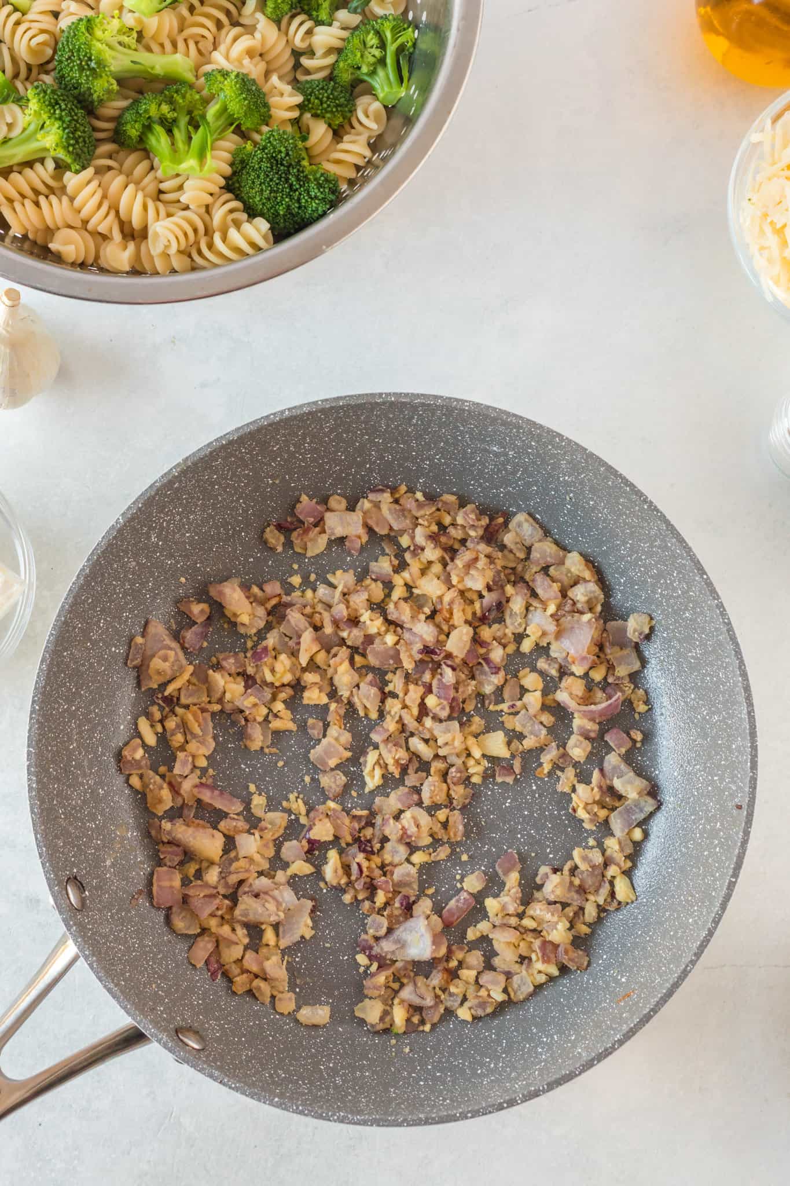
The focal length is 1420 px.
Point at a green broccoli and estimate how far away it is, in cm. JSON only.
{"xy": [109, 59], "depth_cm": 54.9}
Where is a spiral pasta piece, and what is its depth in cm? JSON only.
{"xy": [232, 243], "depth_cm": 57.6}
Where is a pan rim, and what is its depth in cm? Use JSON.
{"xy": [192, 1055], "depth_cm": 55.1}
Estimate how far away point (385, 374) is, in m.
0.622
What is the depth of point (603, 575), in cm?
62.3
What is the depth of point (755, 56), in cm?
61.1
